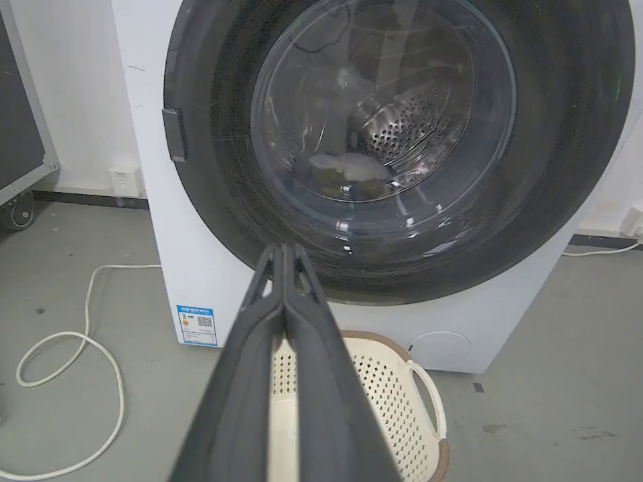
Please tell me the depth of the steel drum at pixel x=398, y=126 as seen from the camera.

roughly 43.1 cm

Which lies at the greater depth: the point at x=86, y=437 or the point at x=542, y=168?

the point at x=86, y=437

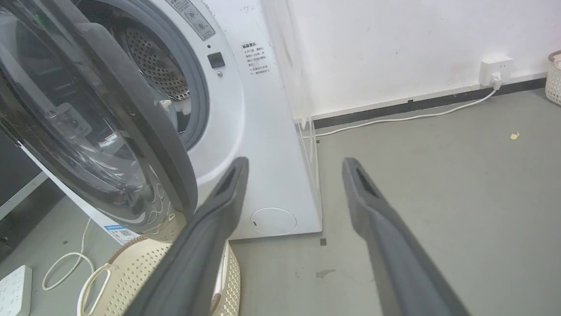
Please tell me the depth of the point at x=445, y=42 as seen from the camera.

roughly 77.3 cm

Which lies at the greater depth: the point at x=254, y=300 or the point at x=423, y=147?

the point at x=423, y=147

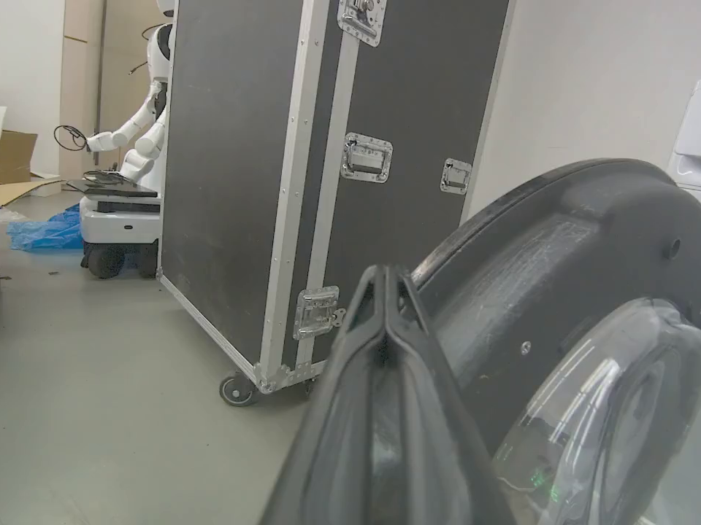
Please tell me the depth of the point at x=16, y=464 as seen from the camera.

roughly 77.7 cm

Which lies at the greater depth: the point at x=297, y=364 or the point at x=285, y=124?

the point at x=297, y=364

